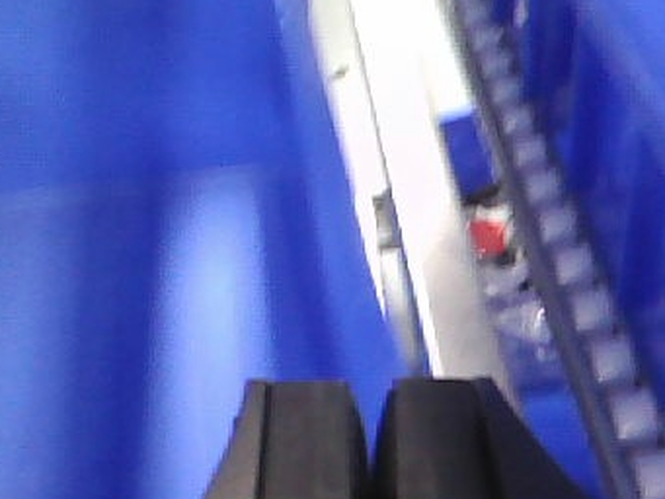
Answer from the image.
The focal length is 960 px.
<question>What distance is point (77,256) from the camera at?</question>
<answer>548 millimetres.</answer>
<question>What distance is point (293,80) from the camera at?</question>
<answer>459 millimetres.</answer>
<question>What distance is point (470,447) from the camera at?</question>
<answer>101 millimetres.</answer>
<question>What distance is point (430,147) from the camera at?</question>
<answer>666 millimetres.</answer>
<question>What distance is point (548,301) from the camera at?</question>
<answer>560 millimetres.</answer>
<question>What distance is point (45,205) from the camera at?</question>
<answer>579 millimetres.</answer>
